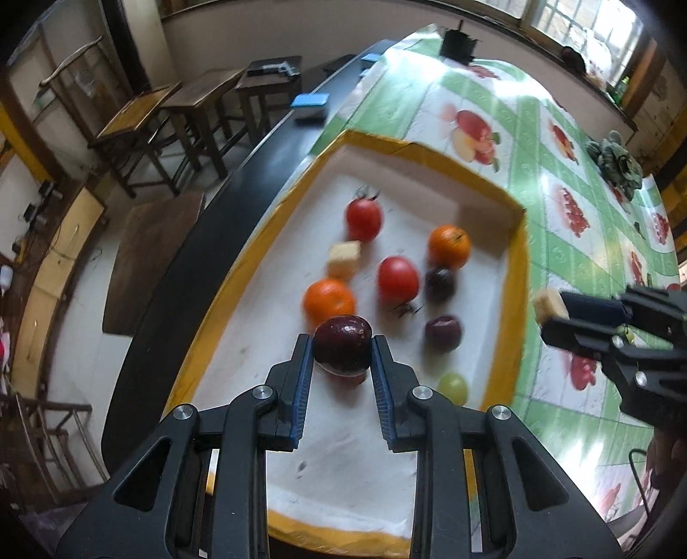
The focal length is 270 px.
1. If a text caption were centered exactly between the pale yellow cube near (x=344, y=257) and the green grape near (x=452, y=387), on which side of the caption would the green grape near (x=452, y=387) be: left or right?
Right.
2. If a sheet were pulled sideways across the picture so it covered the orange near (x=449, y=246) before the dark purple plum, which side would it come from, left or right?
Right.
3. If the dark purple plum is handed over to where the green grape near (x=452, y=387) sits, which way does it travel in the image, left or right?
Right.
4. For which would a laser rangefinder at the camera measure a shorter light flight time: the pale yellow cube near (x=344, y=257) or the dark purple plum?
The dark purple plum.
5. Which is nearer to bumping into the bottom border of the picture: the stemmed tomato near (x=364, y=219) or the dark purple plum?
The dark purple plum.
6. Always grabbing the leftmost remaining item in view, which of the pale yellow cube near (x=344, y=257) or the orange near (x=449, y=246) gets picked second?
The orange.
